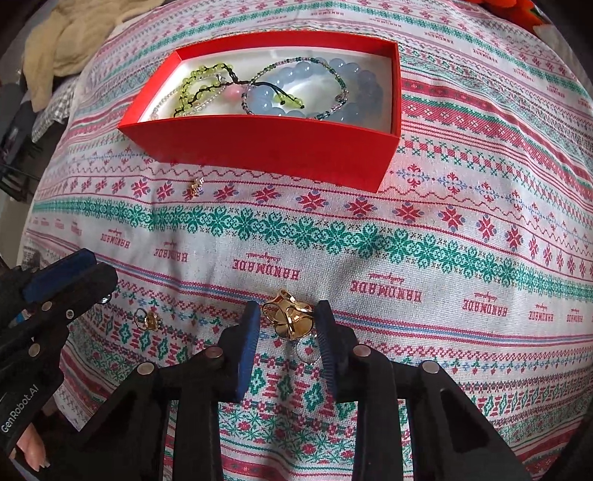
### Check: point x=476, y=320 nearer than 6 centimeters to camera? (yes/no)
No.

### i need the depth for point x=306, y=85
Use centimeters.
Point x=306, y=85 sits about 12.6 centimeters away.

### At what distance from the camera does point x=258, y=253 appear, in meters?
I'd say 0.143 meters.

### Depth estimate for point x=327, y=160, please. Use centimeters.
12.5 centimeters.

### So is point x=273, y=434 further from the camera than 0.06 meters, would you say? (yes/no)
Yes.

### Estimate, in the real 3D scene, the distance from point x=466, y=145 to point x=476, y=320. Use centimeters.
~13.5 centimeters

